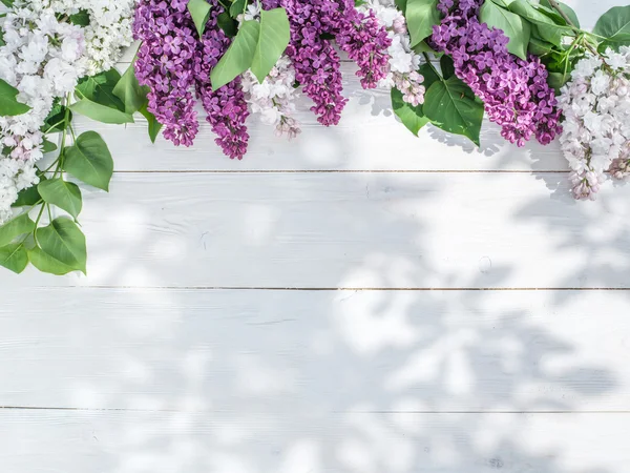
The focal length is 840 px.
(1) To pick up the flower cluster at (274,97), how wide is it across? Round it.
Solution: about 5 cm
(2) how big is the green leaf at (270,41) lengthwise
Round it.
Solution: about 7 cm
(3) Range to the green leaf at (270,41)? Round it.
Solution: about 77 cm
